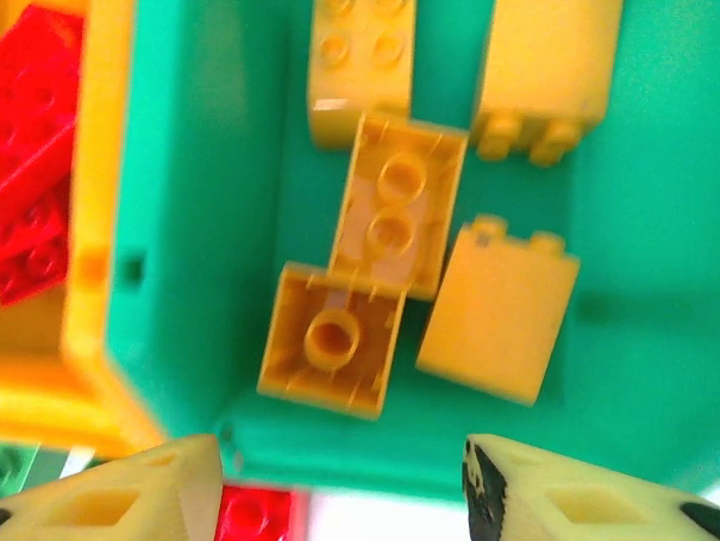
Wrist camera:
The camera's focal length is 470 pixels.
left shift needed to align gripper with the green bin at (229, 194)? True or false?

True.

By how much should the gripper move forward to bring its tips level with the yellow brick at (361, 48)? No need to be exact.

Close to 0.09 m.

Current distance from fingertips to the red lego at (18, 95)? No need to be exact.

The gap is 0.14 m.

How far in front of the tool tip does the green bin at (229, 194) sit along the gripper's pointing direction, ignoring sideways offset? No need to be exact.

Around 0.05 m to go.

Vertical offset of the green bin at (229, 194) w.r.t. gripper axis, gripper frame. No need to be exact.

Approximately 0.04 m up.

What's the vertical misalignment between the gripper heading and the yellow brick at (361, 48), seen in the wrist cam? No need to be exact.

0.07 m up in the tool frame.

